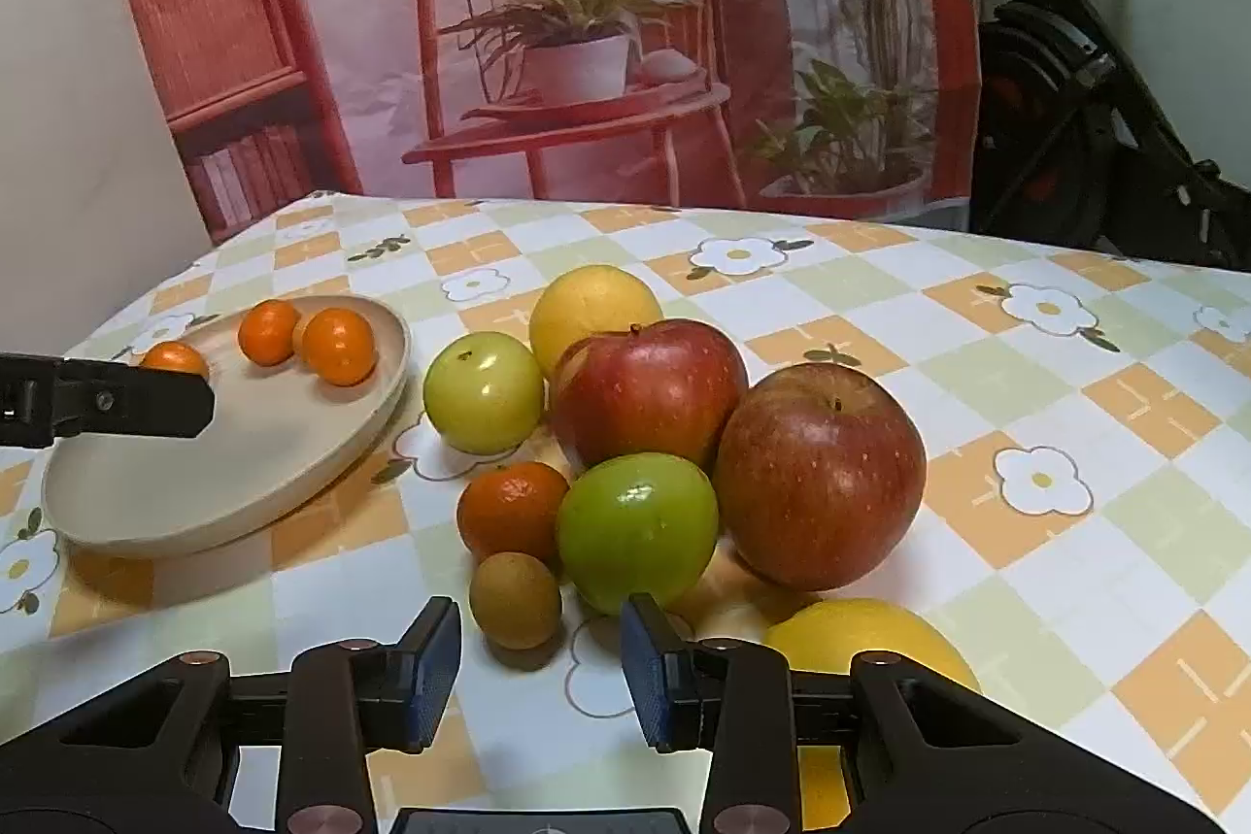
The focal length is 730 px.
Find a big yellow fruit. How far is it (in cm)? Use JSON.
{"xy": [581, 304], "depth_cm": 27.3}
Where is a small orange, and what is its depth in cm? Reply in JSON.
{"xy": [268, 326], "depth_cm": 36.5}
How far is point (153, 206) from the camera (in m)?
1.08
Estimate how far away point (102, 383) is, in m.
0.16
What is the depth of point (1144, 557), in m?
0.18
